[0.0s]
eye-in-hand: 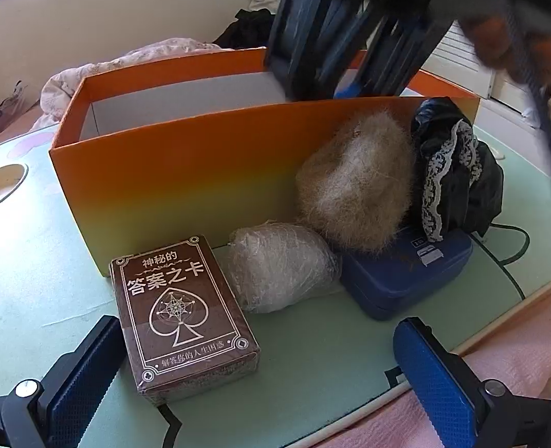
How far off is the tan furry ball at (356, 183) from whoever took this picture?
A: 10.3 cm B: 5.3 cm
A
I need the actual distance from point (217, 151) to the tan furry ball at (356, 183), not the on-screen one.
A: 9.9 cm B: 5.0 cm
B
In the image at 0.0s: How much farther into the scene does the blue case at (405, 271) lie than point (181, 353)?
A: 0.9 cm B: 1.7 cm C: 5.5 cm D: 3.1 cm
D
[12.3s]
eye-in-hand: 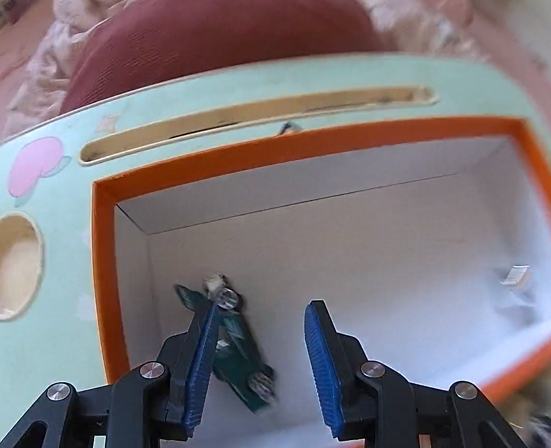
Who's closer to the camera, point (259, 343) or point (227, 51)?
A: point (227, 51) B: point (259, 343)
B
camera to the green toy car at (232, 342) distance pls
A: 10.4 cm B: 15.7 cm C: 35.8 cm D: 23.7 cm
B
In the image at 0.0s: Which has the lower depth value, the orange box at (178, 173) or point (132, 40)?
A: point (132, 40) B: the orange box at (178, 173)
B
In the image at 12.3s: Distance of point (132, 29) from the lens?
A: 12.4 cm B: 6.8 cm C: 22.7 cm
C
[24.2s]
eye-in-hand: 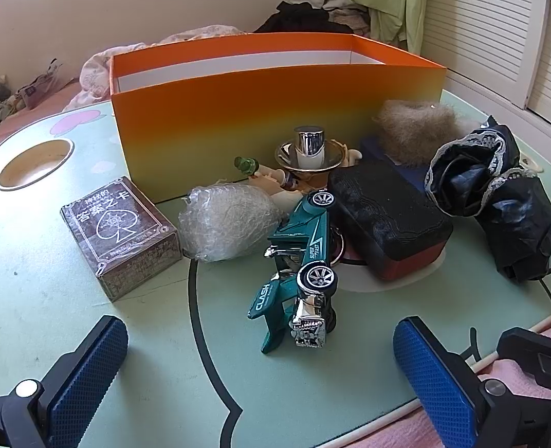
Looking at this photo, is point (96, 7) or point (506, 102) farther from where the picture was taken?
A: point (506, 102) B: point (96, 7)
B
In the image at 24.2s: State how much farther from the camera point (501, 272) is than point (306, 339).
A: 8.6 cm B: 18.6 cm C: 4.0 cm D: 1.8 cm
C
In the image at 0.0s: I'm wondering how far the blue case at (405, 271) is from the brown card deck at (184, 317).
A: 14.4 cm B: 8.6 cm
B
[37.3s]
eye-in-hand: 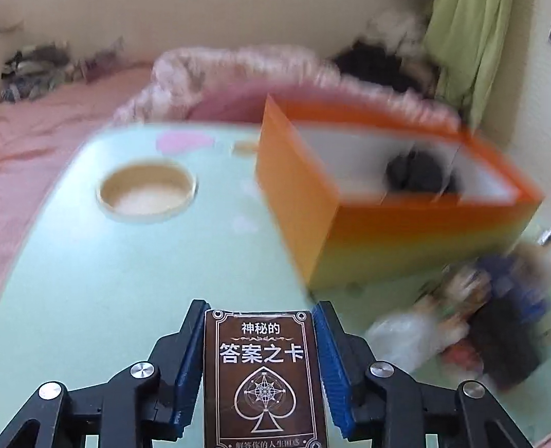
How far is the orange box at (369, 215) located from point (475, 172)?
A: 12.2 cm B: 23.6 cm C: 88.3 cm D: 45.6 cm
B
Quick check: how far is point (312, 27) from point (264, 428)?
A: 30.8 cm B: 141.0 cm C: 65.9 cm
B
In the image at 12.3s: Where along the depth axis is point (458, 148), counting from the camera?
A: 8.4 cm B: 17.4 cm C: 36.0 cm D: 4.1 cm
B
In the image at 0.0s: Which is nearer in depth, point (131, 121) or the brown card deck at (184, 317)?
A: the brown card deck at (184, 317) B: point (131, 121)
A
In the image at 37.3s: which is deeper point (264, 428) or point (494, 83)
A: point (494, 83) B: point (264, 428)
A
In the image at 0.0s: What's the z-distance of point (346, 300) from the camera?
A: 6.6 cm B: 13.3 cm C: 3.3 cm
B
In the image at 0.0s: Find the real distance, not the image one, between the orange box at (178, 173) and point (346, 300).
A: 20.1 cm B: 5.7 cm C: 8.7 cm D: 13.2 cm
C
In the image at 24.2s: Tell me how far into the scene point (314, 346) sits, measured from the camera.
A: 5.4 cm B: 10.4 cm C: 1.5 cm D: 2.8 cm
B
